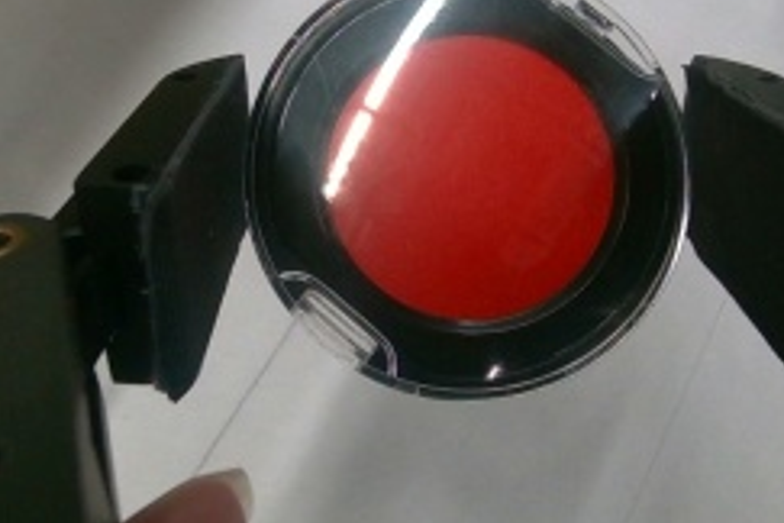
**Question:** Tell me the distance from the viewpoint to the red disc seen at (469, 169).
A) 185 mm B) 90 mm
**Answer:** B

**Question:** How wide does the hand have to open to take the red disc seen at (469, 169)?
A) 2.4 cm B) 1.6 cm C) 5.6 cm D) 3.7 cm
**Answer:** D

